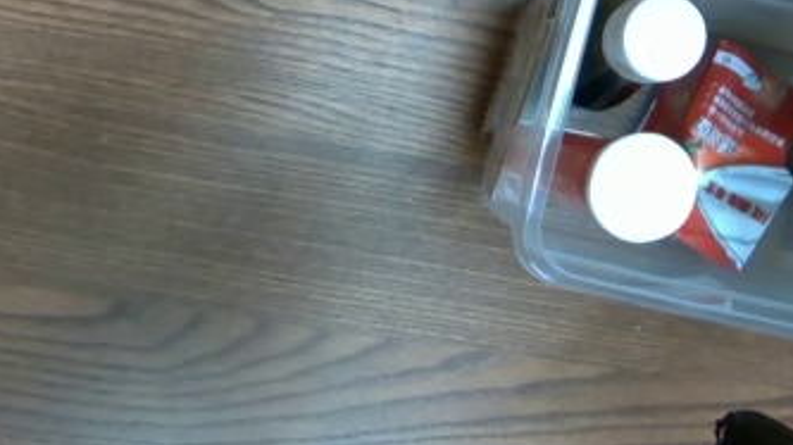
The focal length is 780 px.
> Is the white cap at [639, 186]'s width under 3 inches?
Yes.
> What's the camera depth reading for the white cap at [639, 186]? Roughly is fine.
Roughly 9 inches.
